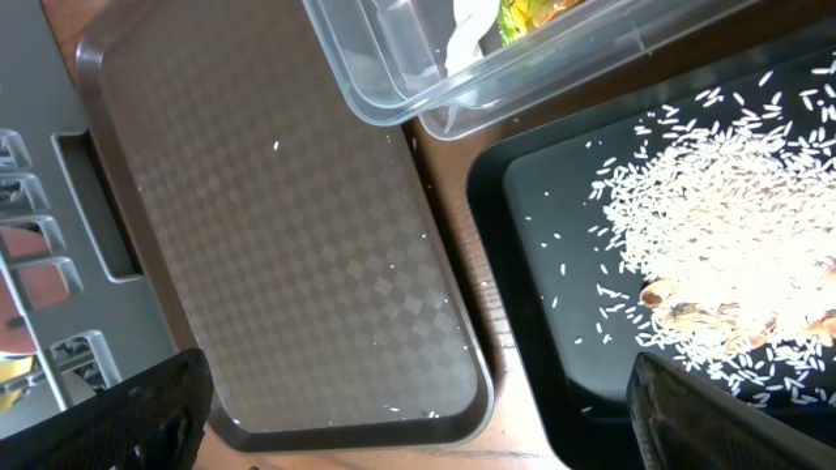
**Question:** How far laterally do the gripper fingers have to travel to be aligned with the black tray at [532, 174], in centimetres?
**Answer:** It's 6.6 centimetres to the right.

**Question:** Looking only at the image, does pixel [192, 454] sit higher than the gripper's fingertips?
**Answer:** No.

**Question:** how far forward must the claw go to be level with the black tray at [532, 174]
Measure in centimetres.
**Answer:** 16.0 centimetres more.

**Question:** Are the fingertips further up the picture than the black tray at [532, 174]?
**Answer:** No.

